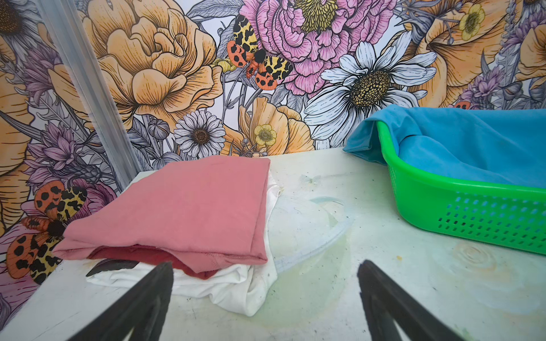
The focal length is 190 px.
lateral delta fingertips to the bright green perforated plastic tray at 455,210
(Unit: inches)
8.6 inches to the right
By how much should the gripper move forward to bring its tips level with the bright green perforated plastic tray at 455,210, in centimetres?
about 11.3 centimetres
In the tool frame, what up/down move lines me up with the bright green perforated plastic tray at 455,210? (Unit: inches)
2.2 inches down
